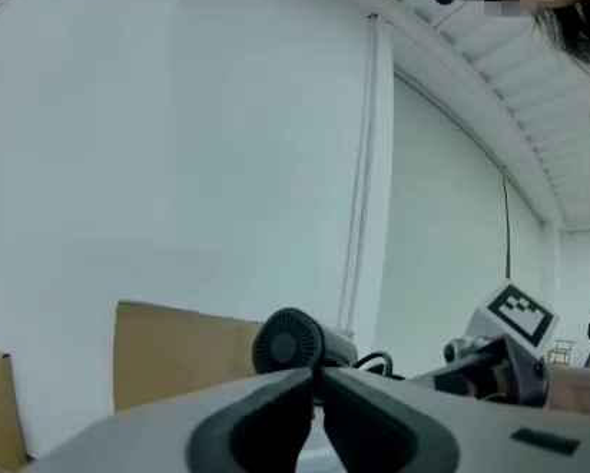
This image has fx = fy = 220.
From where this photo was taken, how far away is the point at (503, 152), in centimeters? 147.8
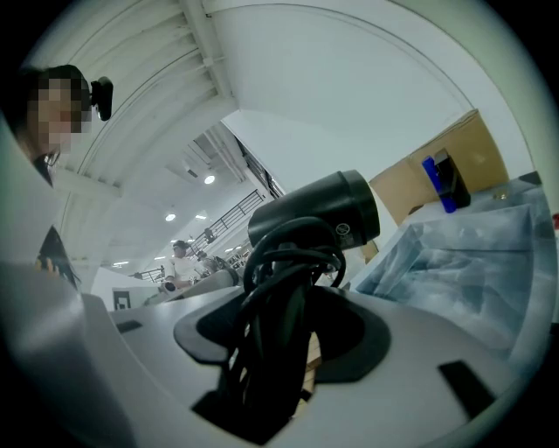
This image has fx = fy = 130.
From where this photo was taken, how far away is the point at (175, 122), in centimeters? 106.7
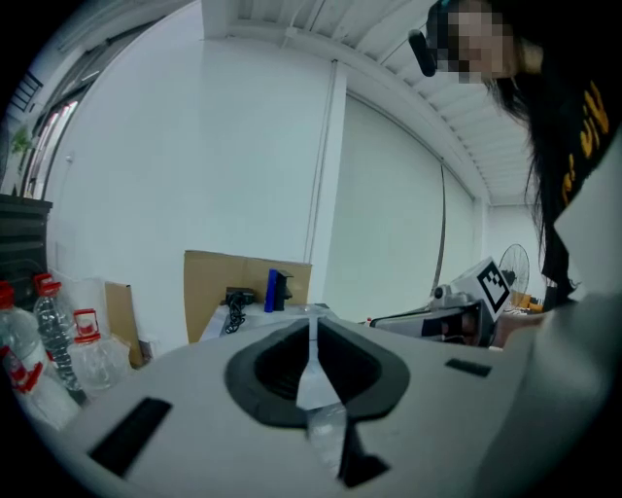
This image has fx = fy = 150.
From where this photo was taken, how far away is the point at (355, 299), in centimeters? 107.6
